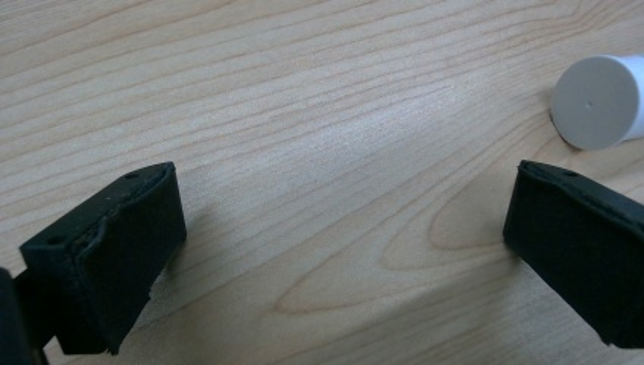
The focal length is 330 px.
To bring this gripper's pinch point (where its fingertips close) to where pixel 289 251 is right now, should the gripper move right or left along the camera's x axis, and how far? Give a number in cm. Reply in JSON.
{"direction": "left", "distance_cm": 1.9}

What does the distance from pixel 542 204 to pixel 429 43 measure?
7.7cm

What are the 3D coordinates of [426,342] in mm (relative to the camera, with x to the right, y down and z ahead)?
(28, 43, 88)

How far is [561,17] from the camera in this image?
0.425 ft

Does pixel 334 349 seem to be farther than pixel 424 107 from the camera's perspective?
No

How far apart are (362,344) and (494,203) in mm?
58

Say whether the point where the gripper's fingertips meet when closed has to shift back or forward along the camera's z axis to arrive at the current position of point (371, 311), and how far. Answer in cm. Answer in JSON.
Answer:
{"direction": "back", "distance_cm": 2.1}

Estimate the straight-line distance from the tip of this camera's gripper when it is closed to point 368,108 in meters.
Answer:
0.028

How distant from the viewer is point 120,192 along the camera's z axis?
6.7 centimetres

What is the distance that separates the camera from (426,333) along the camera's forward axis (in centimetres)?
8.8

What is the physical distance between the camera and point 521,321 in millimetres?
90

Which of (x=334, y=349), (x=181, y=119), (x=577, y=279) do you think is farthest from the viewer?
(x=181, y=119)

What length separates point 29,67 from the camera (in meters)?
0.117

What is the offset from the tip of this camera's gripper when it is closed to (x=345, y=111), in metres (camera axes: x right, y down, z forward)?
(-0.002, -0.026, 0.001)

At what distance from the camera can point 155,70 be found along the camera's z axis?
117 millimetres

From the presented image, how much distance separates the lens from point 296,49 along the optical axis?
122mm

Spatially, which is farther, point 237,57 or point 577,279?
point 237,57

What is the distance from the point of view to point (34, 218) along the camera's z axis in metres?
0.098

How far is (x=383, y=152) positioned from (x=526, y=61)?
68mm

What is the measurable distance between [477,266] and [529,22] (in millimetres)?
101

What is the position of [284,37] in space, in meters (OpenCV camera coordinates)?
(-0.014, -0.055, 0.124)

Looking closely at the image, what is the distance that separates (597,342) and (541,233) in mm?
42

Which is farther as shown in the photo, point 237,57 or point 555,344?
point 237,57

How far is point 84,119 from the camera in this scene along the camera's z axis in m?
0.110

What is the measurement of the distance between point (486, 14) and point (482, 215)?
83 millimetres

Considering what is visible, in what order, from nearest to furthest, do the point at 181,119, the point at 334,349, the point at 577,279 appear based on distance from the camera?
the point at 577,279, the point at 334,349, the point at 181,119

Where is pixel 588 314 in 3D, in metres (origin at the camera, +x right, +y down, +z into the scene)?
(0.053, 0.026, 0.065)
